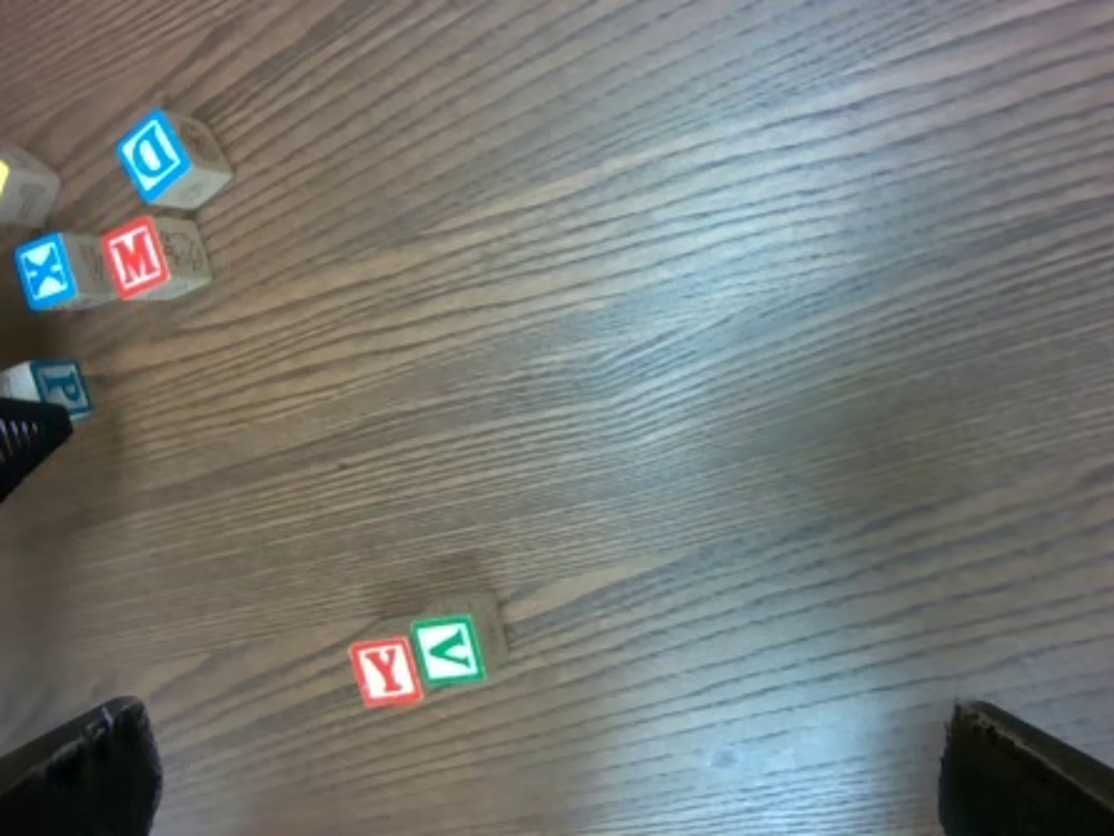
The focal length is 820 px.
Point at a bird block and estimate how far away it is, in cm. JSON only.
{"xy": [168, 151], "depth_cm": 34.7}
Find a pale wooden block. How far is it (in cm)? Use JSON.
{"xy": [3, 183], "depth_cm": 37.5}
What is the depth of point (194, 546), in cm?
41.7
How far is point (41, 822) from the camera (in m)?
0.074
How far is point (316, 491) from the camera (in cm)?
39.0
